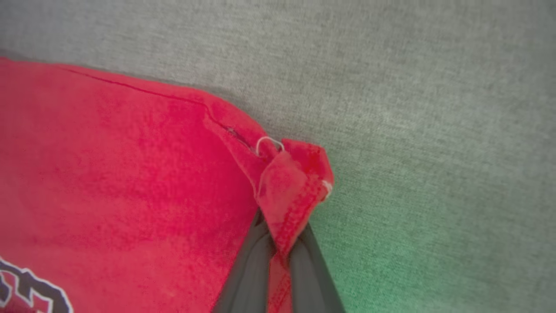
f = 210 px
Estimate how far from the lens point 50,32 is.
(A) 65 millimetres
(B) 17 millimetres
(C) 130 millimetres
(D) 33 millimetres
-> (C)
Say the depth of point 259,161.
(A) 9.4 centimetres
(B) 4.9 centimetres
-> (A)
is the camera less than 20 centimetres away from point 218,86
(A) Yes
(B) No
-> (A)
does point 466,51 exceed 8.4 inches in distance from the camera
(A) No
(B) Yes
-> (A)
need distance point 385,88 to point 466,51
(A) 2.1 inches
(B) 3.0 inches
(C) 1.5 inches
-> (C)
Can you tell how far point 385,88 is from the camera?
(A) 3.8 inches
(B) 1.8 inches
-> (A)
